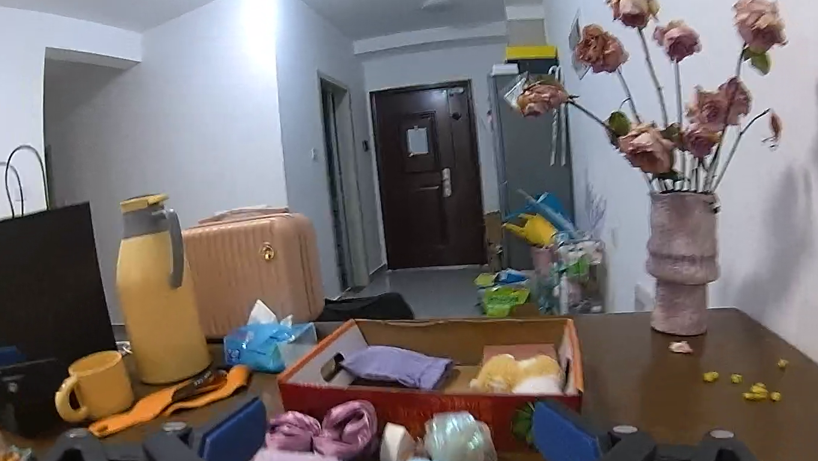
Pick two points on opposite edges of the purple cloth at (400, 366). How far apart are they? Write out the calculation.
Physical span ~ 14.0 cm
Edges: (348, 356), (446, 376)
Span in the image = sqrt((446 - 348)**2 + (376 - 356)**2) = 100 px
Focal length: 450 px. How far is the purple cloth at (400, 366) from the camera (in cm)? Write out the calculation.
Distance from the camera = focal length * physical span / span in the image = 450 * 14.0 / 100 = 63.0 cm
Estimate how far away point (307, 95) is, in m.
3.303
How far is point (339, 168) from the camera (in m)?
4.134
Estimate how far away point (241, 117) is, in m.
2.885
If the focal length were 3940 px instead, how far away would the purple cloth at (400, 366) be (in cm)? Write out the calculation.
Distance from the camera = focal length * physical span / span in the image = 3940 * 14.0 / 100 = 551.6 cm
